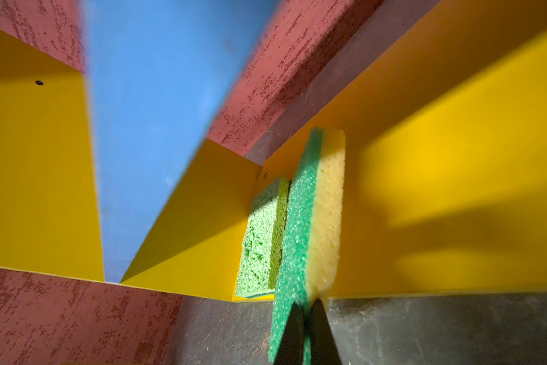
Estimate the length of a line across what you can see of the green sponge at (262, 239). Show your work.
True span ≈ 11.5 cm
Endpoints: (254, 296), (272, 182)
Span in the image = √((272 − 254)² + (296 − 182)²) = 115 px
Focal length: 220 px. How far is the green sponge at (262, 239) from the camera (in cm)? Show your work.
Depth = focal length × true span / span in the image = 220 × 11.5 / 115 = 22.0 cm
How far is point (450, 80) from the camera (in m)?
0.140
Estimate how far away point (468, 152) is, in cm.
11.7
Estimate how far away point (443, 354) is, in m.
0.104
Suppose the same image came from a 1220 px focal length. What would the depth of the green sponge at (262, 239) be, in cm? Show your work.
Depth = focal length × true span / span in the image = 1220 × 11.5 / 115 = 122.0 cm
